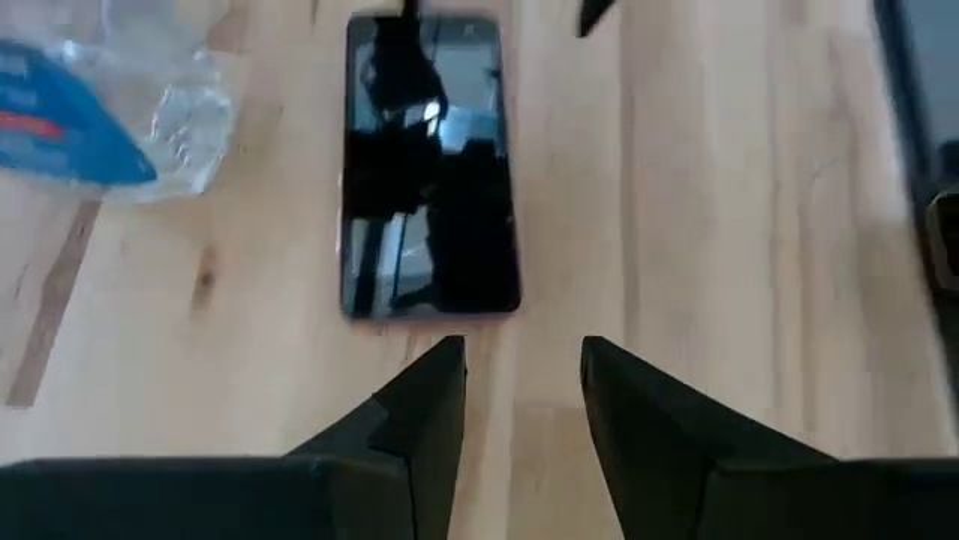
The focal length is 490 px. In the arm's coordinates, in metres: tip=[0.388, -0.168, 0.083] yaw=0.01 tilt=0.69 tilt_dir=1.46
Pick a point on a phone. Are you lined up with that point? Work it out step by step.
Phone: pixel (430, 165)
Where the gripper would land, going straight down: (486, 396)
Gap right in the image ≈ -0.026 m
Gap up in the image ≈ 0.097 m
Image right, in the arm's axes = (cos(yaw), sin(yaw)) = (cos(0.01), sin(0.01)) = (1.000, 0.010)
Image up, in the arm's axes = (-sin(yaw), cos(yaw)) = (-0.010, 1.000)
Move = gap right × image right + gap up × image up = -0.026 × (1.000, 0.010) + 0.097 × (-0.010, 1.000) = (-0.027, 0.097) m
Target = tip + move = (0.388, -0.168) + (-0.027, 0.097) = (0.361, -0.071) m
Distance to move = √((-0.027)² + 0.097²) = 0.101 m
Lined up (within 0.02 m)? 0.101 ≥ 0.02, so no
